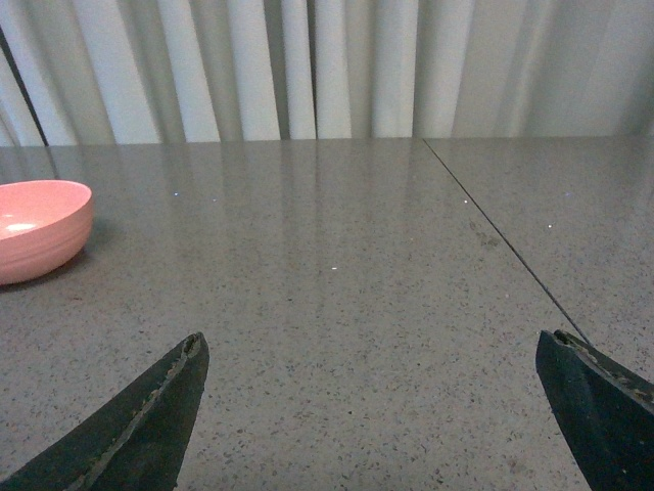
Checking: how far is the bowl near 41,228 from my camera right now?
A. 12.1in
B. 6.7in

A

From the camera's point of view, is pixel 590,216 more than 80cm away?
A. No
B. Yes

A

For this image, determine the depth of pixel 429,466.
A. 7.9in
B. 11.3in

A

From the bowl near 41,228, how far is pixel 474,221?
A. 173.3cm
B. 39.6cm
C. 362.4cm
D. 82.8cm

B

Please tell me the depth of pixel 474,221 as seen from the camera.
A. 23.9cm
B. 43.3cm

B

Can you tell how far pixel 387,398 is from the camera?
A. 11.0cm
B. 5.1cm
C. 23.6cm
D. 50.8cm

C

